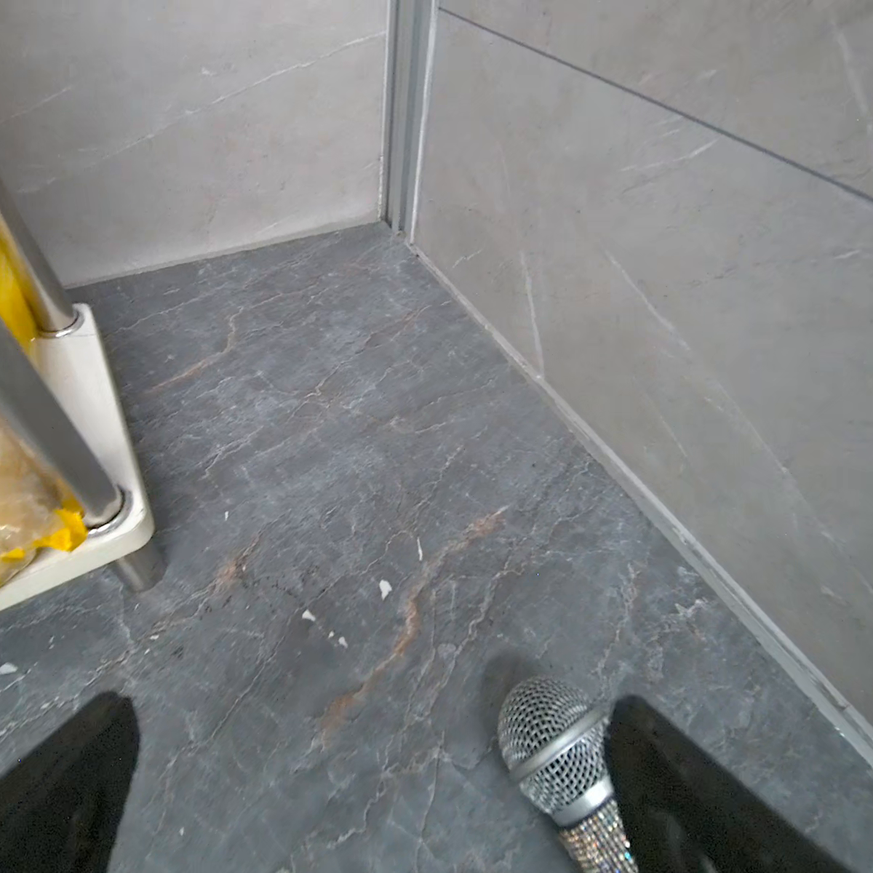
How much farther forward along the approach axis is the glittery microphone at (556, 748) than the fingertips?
6.5 centimeters
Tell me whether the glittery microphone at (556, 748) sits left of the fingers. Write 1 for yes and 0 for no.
0
